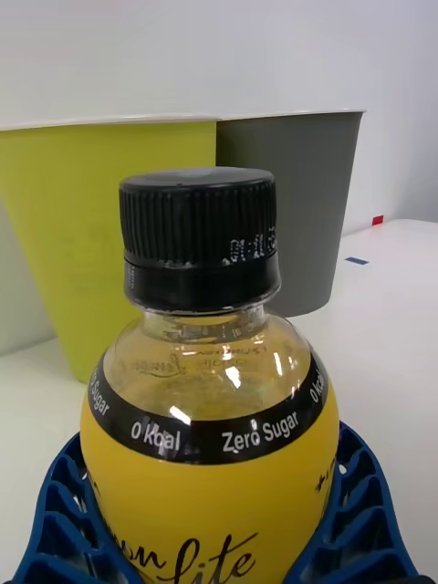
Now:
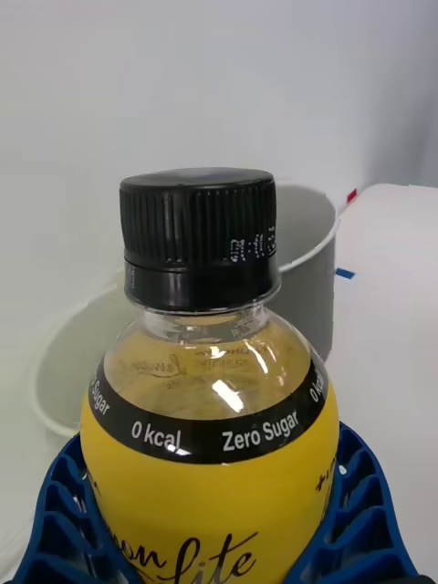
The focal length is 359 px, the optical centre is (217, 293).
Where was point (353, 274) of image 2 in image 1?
[366, 262]
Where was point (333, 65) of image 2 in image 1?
[384, 67]
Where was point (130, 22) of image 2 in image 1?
out of view
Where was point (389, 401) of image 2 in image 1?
[385, 347]
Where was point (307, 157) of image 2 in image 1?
hidden
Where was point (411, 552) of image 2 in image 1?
[385, 478]
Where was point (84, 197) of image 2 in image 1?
[118, 19]
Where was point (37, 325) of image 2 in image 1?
[20, 111]
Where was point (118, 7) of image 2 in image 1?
out of view
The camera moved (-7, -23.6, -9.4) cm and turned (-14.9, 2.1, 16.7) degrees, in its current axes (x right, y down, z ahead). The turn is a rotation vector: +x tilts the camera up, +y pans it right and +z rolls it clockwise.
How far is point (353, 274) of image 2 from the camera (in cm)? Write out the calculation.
Match in image 1: (366, 262)
Lens distortion: small
Without the rotation = (366, 262) rotated by (14.9, -2.1, -16.7) degrees = (331, 122)
Shift in y = 122 - 274 = -152 px
Pixels from centre = 122 - 293 = -171 px
Depth = (focal length * move down - pixels from centre * move ahead) / shift = (359 * (-23.6) - (-171) * (-9.4)) / (-152) = (-8472.4 - 1607.4) / (-152) = -10079.8 / (-152) = 66.3 cm
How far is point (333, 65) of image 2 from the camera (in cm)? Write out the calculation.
Match in image 1: (384, 67)
Lens distortion: small
Without the rotation = (384, 67) rotated by (14.9, -2.1, -16.7) degrees = (305, -139)
Shift in y = -139 - 65 = -204 px
Pixels from centre = -139 - 293 = -432 px
Depth = (focal length * move down - pixels from centre * move ahead) / shift = (359 * (-23.6) - (-432) * (-9.4)) / (-204) = (-8472.4 - 4060.8) / (-204) = -12533.2 / (-204) = 61.4 cm
